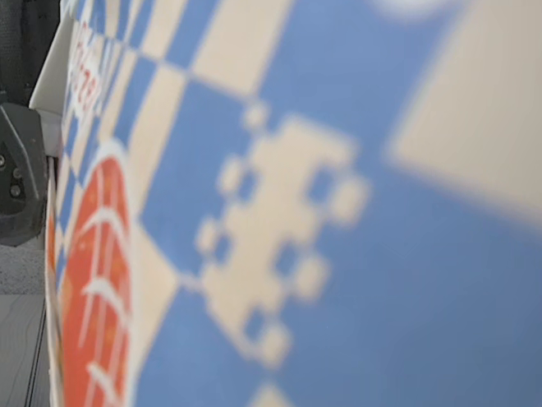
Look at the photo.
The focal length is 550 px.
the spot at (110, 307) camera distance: 8 centimetres.
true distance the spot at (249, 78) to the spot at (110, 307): 4 centimetres.
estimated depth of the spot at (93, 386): 8 centimetres.
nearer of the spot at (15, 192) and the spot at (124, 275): The spot at (124, 275).
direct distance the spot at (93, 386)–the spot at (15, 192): 22 centimetres.
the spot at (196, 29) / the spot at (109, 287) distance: 4 centimetres.
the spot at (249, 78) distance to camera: 6 centimetres.
